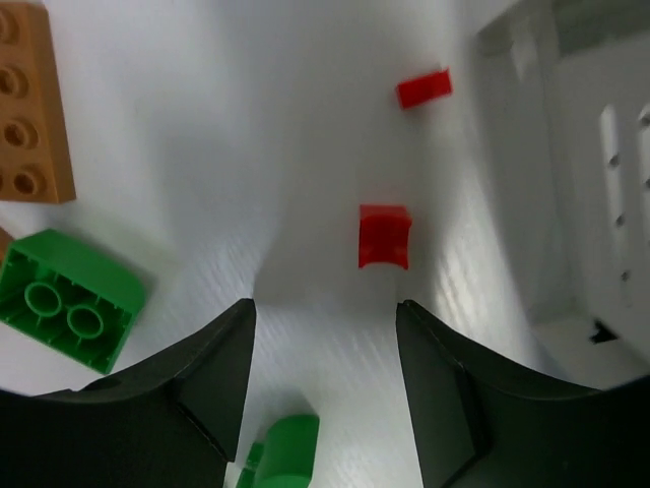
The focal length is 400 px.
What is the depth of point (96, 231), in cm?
15.1
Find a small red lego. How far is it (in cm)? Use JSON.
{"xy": [384, 226], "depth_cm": 13.0}
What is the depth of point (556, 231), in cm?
14.2
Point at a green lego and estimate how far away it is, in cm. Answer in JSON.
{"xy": [68, 297], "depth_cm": 14.1}
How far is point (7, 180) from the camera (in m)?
0.14
